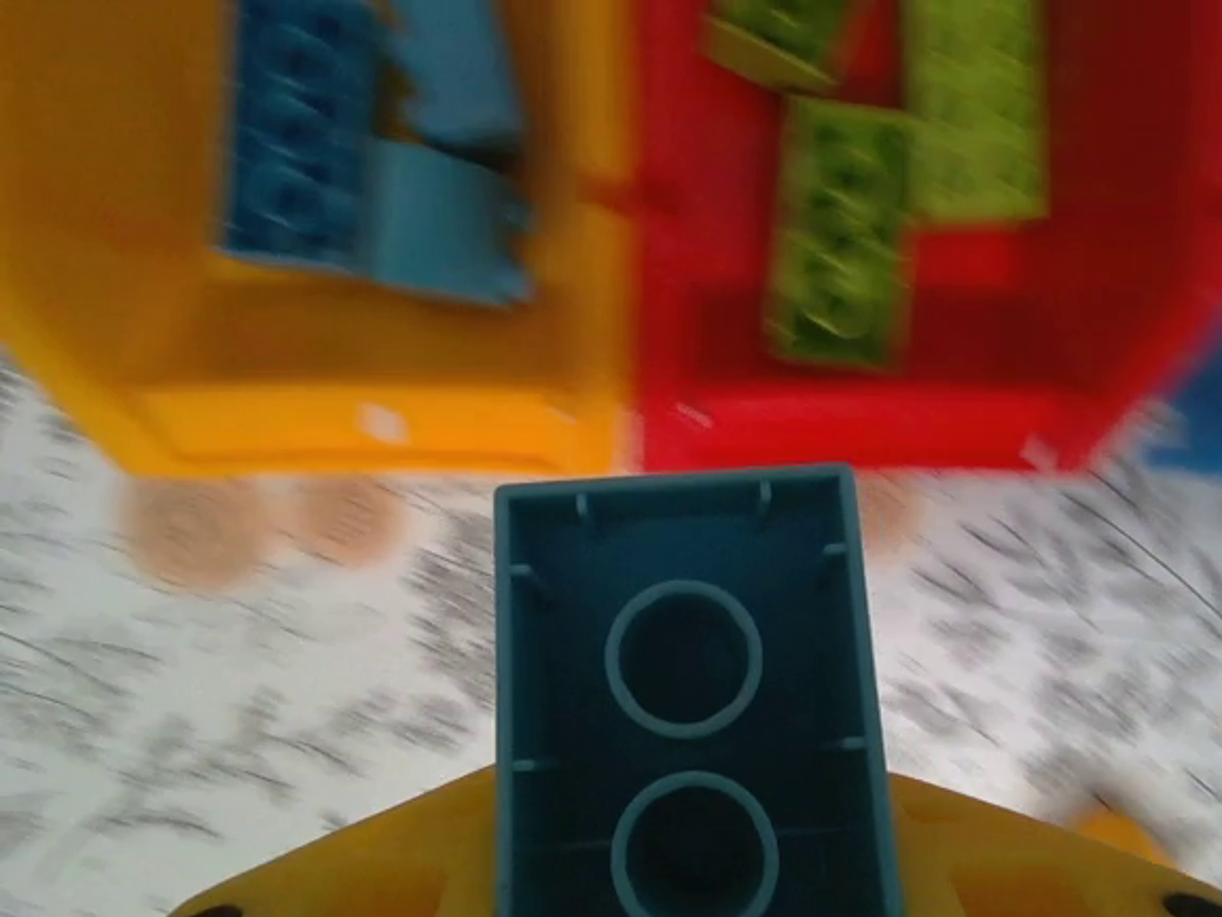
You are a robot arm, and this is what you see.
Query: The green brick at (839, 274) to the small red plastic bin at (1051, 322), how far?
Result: 2 inches
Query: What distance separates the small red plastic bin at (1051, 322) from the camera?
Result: 8 inches
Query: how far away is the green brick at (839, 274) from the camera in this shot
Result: 8 inches
